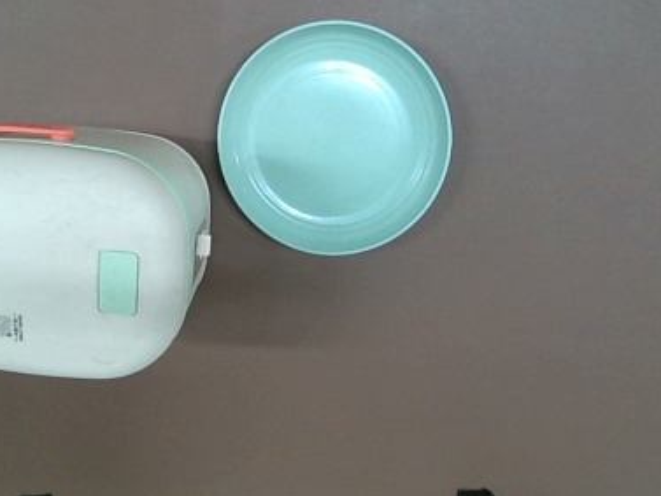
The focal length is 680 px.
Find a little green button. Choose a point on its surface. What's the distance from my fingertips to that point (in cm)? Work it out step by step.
Where the fingertips would meet: at (263, 484), depth ≈ 15.5 cm
Little green button: at (116, 263), depth ≈ 43.8 cm
Ahead = object depth - fingertip depth = 43.8 - 15.5 = 28.3 cm
Right of the fingertips ≈ -11.3 cm
Down from the fingertips ≈ -4.6 cm
Straight-line distance = sqrt(ahead^2 + right^2 + down^2) = sqrt(28.3^2 + (-11.3)^2 + (-4.6)^2) = 30.8 cm
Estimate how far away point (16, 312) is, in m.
0.45
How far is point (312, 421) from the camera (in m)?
0.67
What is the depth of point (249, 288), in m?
0.64
